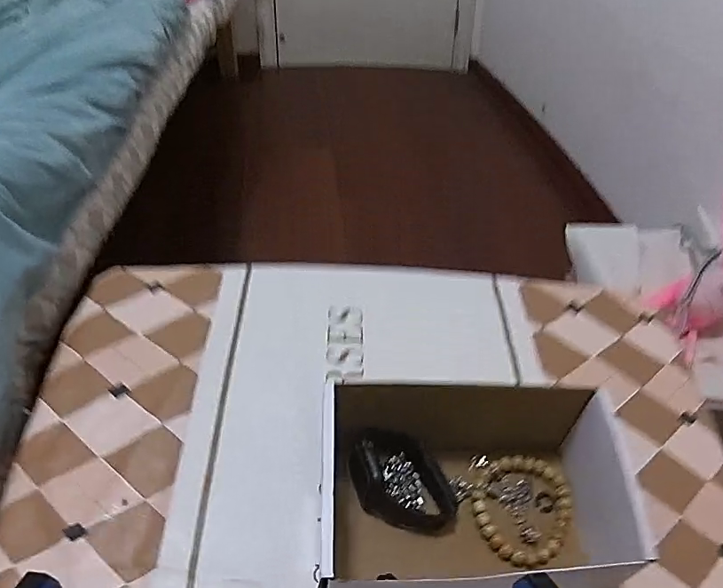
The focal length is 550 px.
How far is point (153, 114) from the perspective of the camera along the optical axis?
85.1 cm

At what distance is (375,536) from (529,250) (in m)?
1.158

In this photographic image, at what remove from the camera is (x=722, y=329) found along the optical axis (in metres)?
0.862

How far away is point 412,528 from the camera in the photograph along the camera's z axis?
1.039ft

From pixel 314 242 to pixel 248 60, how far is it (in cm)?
142.3

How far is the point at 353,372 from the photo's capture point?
41.2 cm

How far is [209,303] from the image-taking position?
45.9cm

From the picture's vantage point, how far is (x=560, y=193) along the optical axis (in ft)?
5.294

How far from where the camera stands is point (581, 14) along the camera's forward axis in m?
1.398

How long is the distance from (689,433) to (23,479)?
20.83 inches

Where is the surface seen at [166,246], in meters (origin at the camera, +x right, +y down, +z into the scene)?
(-0.466, -0.128, 1.266)

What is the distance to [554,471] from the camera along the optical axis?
0.348 m

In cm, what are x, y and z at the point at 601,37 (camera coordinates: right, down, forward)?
(69.0, -75.6, 132.2)

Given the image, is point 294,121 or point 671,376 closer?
point 671,376

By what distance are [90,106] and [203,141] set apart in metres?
1.145

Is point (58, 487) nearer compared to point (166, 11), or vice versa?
point (58, 487)

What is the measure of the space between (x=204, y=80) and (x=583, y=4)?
1.545m

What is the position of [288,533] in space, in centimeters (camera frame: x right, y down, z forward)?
(-4.3, 14.6, 30.9)

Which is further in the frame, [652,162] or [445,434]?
[652,162]

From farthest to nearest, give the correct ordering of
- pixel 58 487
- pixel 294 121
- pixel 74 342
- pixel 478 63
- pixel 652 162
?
1. pixel 478 63
2. pixel 294 121
3. pixel 652 162
4. pixel 74 342
5. pixel 58 487

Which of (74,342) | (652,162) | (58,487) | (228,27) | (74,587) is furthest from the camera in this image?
(228,27)

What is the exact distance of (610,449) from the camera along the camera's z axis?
0.302 m

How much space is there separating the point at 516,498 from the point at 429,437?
73mm
